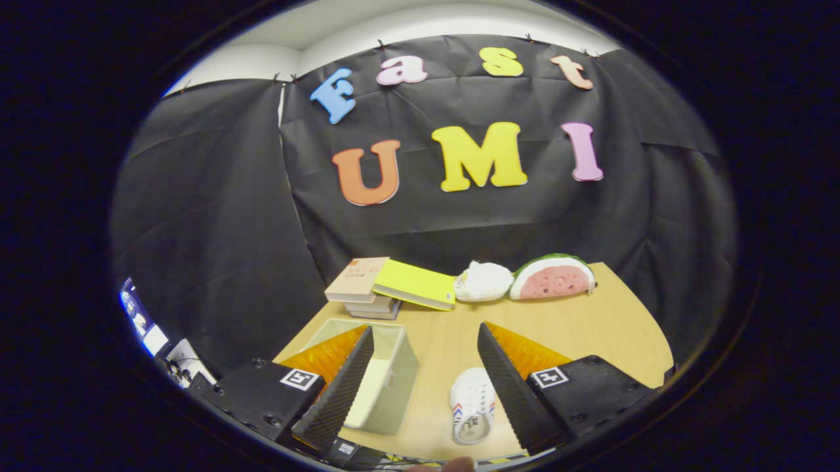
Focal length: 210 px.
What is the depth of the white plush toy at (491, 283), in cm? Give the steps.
Actual span ≈ 16.6 cm
Opposite edges: (456, 279), (511, 286)
Span in the image = √((511 - 456)² + (286 - 279)²) = 55 px
Distance = focal length · actual span / span in the image = 210 · 16.6 / 55 = 63.4 cm
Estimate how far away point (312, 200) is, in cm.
88.9
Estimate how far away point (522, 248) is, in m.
0.816
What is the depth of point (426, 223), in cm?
84.8
